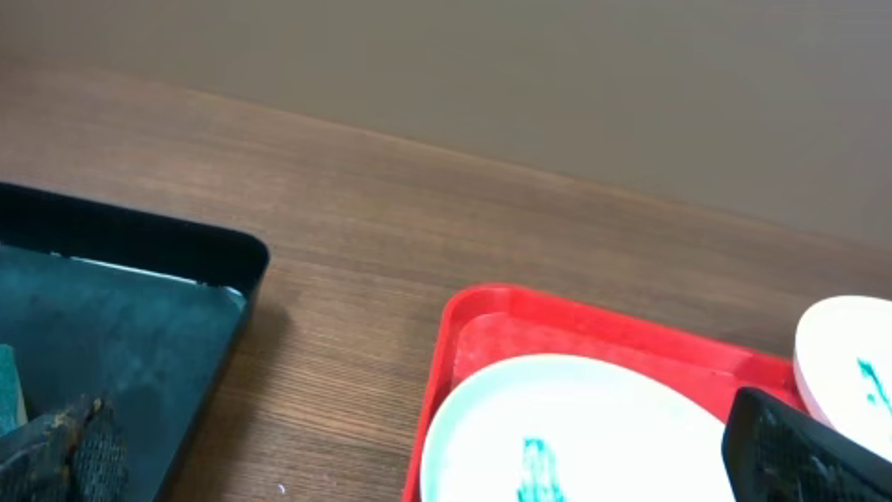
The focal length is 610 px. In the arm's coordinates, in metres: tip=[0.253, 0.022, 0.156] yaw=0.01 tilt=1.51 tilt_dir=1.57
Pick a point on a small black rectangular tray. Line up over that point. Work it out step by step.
Small black rectangular tray: at (110, 289)
Going straight down, the gripper lands: below the picture
Error right in the picture ≈ -0.148 m
Error up in the picture ≈ 0.207 m
Picture right, in the arm's axes = (cos(yaw), sin(yaw)) = (cos(0.01), sin(0.01)) = (1.000, 0.010)
Picture up, in the arm's axes = (-sin(yaw), cos(yaw)) = (-0.010, 1.000)
Move = error right × picture right + error up × picture up = -0.148 × (1.000, 0.010) + 0.207 × (-0.010, 1.000) = (-0.150, 0.206) m
New position = tip + move = (0.253, 0.022) + (-0.150, 0.206) = (0.103, 0.228) m
Distance to move = √((-0.150)² + 0.206²) = 0.255 m
Lined up already (within 0.02 m)? 0.255 ≥ 0.02, so no
